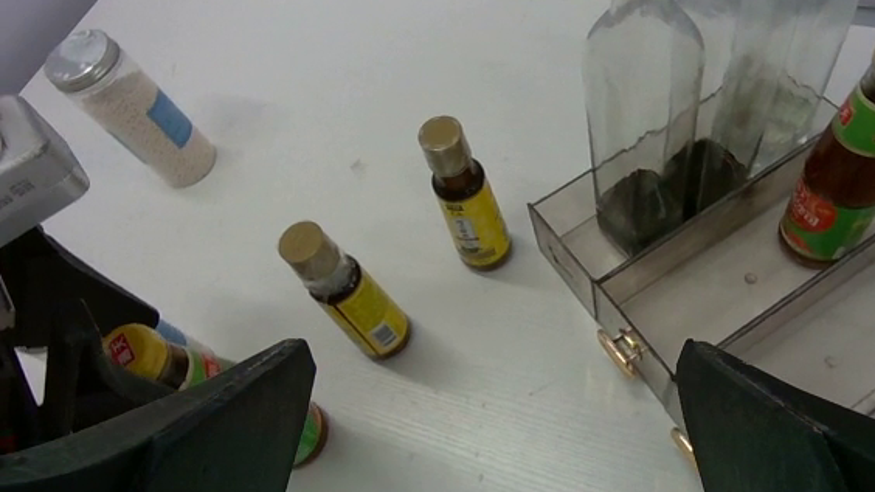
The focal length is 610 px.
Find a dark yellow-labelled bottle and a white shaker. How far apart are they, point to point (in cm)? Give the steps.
Dark yellow-labelled bottle: pixel (459, 183), depth ≈ 39.6 cm
White shaker: pixel (87, 67), depth ≈ 47.2 cm
Offset in the image plane ≈ 31.2 cm
Depth offset = 47.2 − 39.6 = 7.6 cm
Straight-line distance = √(offset in the image plane² + depth offset²) = √(31.2² + 7.6²) = 32.1 cm
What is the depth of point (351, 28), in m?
0.661
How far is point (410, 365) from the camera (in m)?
0.466
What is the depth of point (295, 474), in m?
0.443
